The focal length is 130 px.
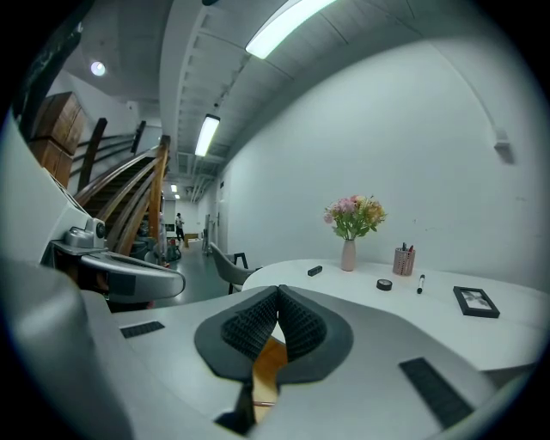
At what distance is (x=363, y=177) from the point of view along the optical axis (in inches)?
25.15

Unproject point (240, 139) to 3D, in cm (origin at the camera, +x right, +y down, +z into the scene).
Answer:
(-71.7, -154.6, 224.9)

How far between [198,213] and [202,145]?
3109 millimetres

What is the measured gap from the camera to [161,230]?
83.56 inches

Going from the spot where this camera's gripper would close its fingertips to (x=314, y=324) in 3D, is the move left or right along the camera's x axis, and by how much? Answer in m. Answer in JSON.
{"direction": "right", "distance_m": 0.027}

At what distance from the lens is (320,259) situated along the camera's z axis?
67.8cm

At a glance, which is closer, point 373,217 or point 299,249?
point 373,217

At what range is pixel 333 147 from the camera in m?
0.791

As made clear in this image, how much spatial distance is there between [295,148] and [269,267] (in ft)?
3.368

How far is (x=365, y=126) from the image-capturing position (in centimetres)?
59.6

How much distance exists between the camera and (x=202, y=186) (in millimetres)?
4121

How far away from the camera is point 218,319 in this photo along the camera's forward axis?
0.052 metres

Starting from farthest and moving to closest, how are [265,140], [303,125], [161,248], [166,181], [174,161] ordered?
[166,181] → [174,161] → [161,248] → [265,140] → [303,125]

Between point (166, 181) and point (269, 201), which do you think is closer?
point (269, 201)

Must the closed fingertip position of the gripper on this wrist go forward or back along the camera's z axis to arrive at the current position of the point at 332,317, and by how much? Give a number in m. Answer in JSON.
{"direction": "back", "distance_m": 0.053}

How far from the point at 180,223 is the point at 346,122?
510.6 cm

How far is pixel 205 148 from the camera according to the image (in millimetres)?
2138

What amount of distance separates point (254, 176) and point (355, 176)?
129.2 cm

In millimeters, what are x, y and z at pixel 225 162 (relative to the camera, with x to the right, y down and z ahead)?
(-1261, -1378, 2917)

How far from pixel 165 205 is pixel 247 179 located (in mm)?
4176

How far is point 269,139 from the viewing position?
1.435 meters

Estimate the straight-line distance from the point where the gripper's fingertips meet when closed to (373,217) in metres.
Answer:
0.528

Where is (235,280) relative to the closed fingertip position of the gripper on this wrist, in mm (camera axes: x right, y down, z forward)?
(-295, 390, 753)

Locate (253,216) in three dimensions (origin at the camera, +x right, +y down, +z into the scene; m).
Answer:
(-0.300, -0.037, 1.665)

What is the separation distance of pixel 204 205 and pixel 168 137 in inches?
109.79

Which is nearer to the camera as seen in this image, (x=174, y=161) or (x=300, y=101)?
(x=300, y=101)

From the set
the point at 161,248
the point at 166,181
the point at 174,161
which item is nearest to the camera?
the point at 161,248
